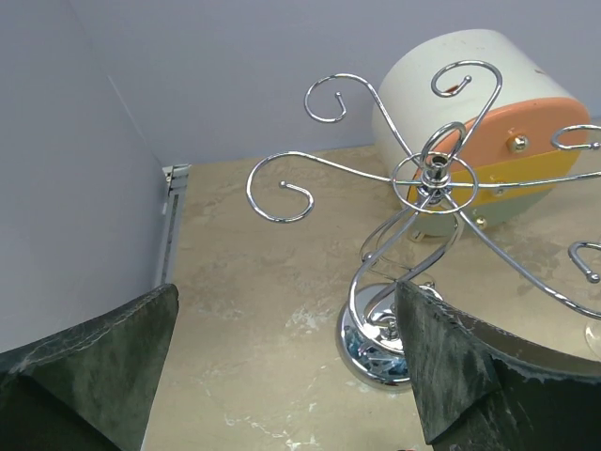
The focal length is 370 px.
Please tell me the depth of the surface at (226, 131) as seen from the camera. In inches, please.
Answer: 27.2 inches.
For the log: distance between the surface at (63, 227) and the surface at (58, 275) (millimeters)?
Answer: 59 millimeters.
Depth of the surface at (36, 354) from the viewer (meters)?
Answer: 0.078 meters.
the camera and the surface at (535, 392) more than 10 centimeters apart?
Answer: No.
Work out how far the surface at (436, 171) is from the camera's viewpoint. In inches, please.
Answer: 9.3 inches.
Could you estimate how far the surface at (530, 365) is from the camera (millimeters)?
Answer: 65 millimeters.
